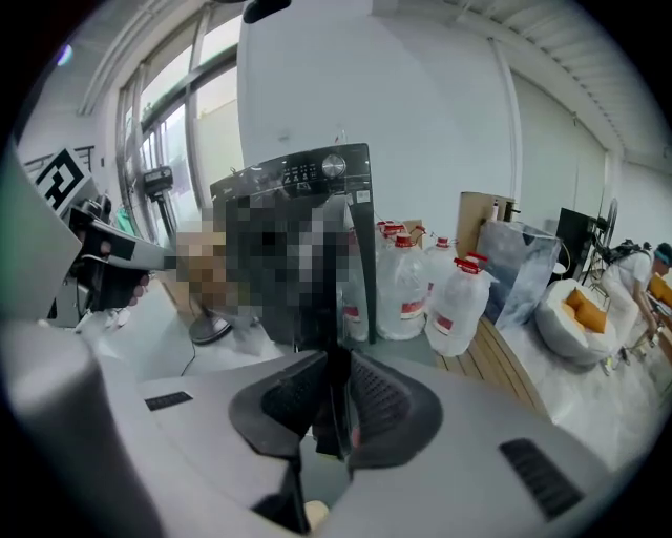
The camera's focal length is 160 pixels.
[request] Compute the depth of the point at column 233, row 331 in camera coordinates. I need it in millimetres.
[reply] 997 mm, roughly.
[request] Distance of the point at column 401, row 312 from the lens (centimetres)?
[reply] Somewhere near 70.5 cm.
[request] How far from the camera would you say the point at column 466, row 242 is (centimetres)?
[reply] I'd estimate 120.4 cm.
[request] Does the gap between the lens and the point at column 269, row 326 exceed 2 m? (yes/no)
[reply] No.
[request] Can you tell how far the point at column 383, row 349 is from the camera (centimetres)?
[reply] 76.1 cm from the camera.
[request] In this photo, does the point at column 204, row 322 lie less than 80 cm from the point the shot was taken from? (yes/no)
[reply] No.
